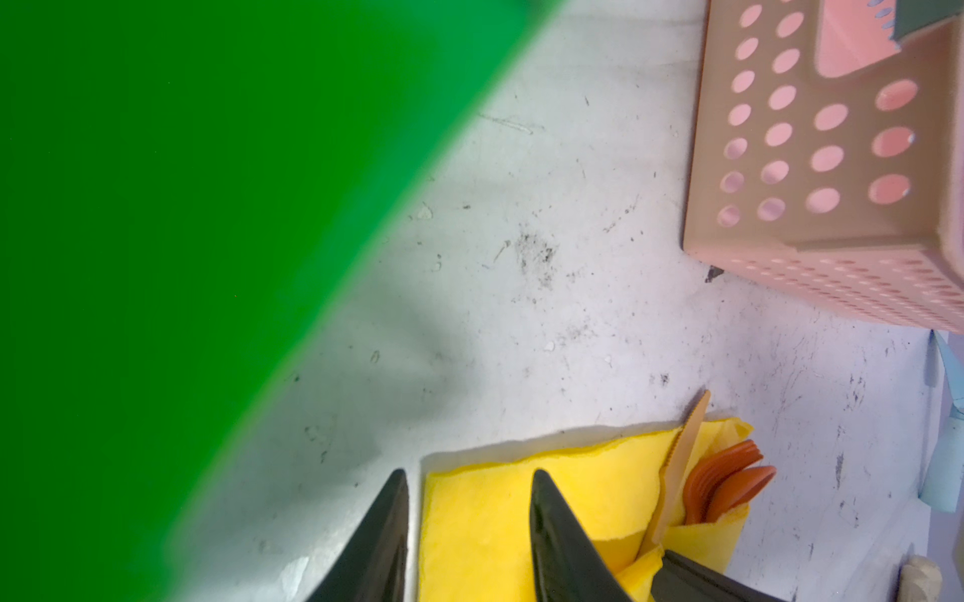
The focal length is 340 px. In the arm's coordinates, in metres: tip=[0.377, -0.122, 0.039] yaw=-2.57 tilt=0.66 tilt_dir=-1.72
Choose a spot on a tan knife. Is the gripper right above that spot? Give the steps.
Tan knife: at (674, 469)
Spot straight below the gripper: (437, 456)
Gap right in the picture ≈ 0.128 m
Gap up in the picture ≈ -0.031 m
Picture right, in the arm's axes = (cos(yaw), sin(yaw)) = (cos(-2.57), sin(-2.57)) = (-0.841, -0.541)
Picture up, in the arm's axes = (-sin(yaw), cos(yaw)) = (0.541, -0.841)
Move = gap right × picture right + gap up × picture up = 0.128 × (-0.841, -0.541) + (-0.031) × (0.541, -0.841) = (-0.124, -0.043) m
Target = tip + move = (0.377, -0.122) + (-0.124, -0.043) = (0.253, -0.165) m
Length of the move = √((-0.124)² + (-0.043)²) = 0.131 m
Lined up (within 0.02 m)? 0.131 ≥ 0.02, so no
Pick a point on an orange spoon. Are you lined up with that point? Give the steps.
Orange spoon: at (738, 490)
Spot straight below the gripper: (437, 456)
Gap right in the picture ≈ 0.166 m
Gap up in the picture ≈ -0.045 m
Picture right, in the arm's axes = (cos(yaw), sin(yaw)) = (cos(-2.57), sin(-2.57)) = (-0.841, -0.541)
Picture up, in the arm's axes = (-sin(yaw), cos(yaw)) = (0.541, -0.841)
Move = gap right × picture right + gap up × picture up = 0.166 × (-0.841, -0.541) + (-0.045) × (0.541, -0.841) = (-0.164, -0.052) m
Target = tip + move = (0.377, -0.122) + (-0.164, -0.052) = (0.213, -0.174) m
Length of the move = √((-0.164)² + (-0.052)²) = 0.172 m
Lined up (within 0.02 m)? 0.172 ≥ 0.02, so no
